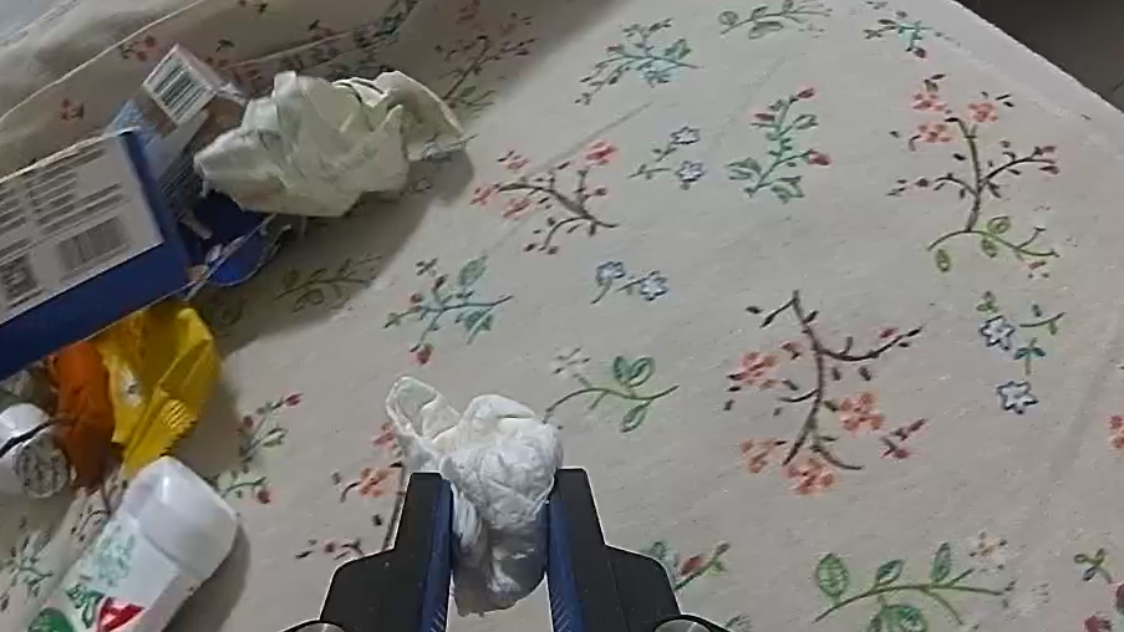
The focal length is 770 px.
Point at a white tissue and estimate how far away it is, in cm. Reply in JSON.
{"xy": [310, 147], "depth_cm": 25.1}
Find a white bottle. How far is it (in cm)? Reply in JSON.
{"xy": [172, 528], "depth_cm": 19.5}
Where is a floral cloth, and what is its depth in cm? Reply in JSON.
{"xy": [932, 377], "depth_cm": 16.6}
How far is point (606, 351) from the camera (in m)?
0.212
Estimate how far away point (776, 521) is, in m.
0.163
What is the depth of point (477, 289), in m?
0.246
